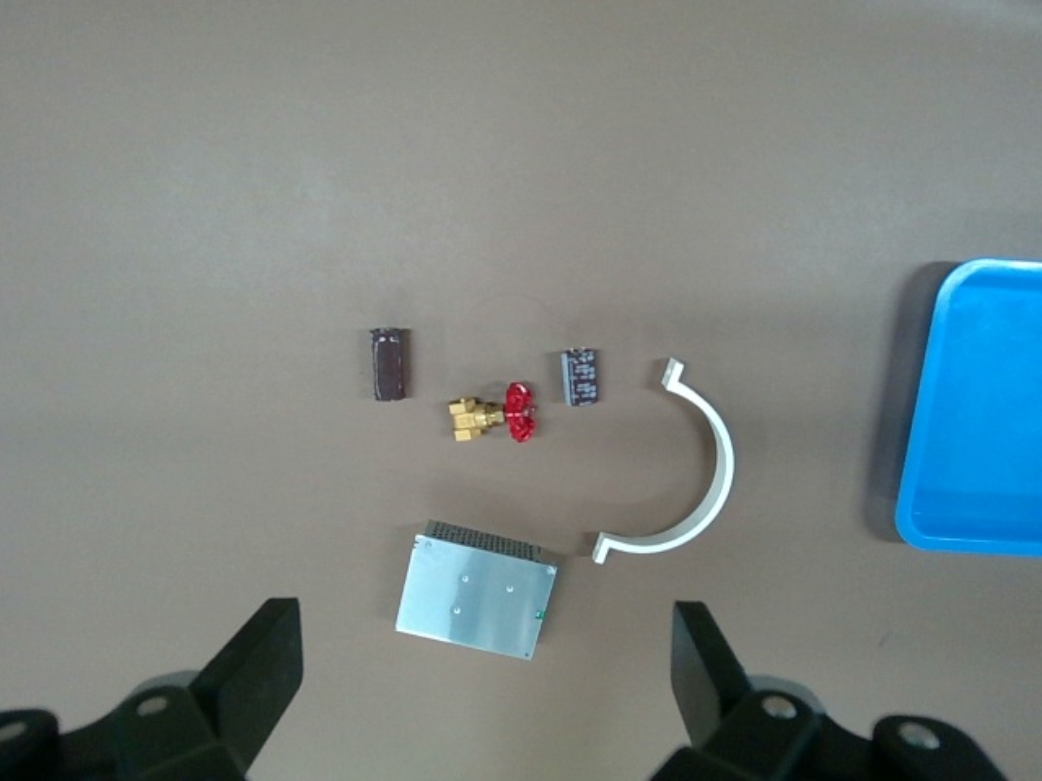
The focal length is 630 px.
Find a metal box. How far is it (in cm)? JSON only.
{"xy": [479, 586], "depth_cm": 57.0}
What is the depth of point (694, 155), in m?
0.54
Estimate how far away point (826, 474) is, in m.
0.59
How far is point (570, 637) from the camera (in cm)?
62.1
